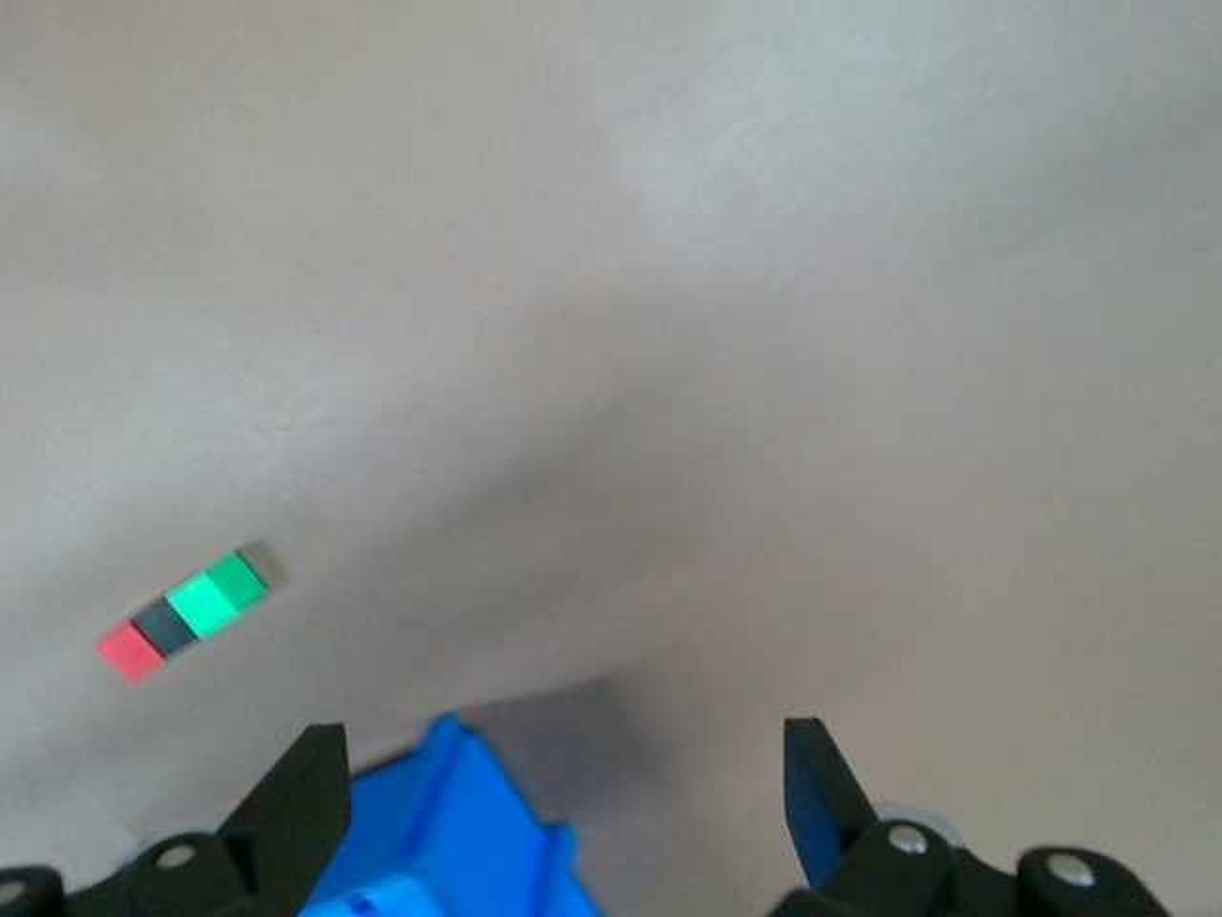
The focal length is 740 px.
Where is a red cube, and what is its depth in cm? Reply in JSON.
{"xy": [130, 652], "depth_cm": 49.0}
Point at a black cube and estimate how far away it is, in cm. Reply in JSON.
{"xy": [167, 625], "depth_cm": 49.2}
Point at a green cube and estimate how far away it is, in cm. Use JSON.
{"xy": [228, 585], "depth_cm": 48.0}
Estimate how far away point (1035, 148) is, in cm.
38.2
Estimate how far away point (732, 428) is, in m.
0.443
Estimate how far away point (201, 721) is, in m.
0.547
